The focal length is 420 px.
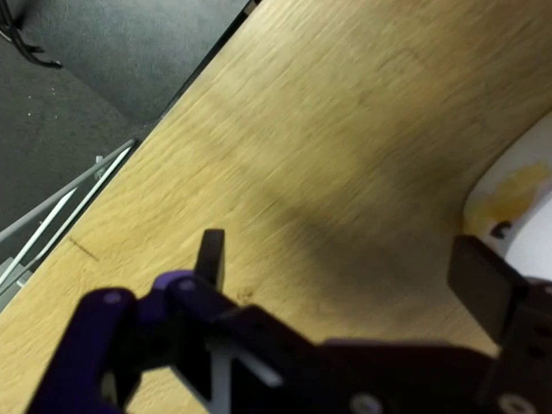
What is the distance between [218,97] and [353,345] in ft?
0.611

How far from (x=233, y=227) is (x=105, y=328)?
0.185m

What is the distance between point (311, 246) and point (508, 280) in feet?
0.525

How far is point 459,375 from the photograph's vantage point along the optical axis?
8.9 centimetres

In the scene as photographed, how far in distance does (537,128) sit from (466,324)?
14.1 cm

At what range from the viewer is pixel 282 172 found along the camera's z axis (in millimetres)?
263

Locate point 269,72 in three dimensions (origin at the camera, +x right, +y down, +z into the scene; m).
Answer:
(-0.004, -0.077, 0.241)

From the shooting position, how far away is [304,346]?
0.087 m

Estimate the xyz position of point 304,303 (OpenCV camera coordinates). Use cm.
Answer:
(2.0, 6.8, 30.1)

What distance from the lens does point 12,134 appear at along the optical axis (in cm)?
124.2

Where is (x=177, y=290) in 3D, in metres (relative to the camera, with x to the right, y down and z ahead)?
(-0.026, 0.022, 0.111)

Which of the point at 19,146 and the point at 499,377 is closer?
the point at 499,377

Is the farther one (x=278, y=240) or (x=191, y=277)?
(x=278, y=240)

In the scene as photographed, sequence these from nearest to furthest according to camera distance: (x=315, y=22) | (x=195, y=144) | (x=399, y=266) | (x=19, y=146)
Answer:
(x=315, y=22) → (x=195, y=144) → (x=399, y=266) → (x=19, y=146)

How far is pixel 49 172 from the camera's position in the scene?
50.76 inches

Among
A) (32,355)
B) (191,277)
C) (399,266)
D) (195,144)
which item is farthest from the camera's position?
(32,355)

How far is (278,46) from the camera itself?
0.775 feet

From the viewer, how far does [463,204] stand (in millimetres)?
271

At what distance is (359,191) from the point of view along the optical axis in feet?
0.879

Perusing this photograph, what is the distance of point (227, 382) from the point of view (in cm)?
9.8

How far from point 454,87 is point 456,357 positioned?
0.190 meters

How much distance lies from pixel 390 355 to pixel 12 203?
5.002 ft

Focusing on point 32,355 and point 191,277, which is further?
point 32,355
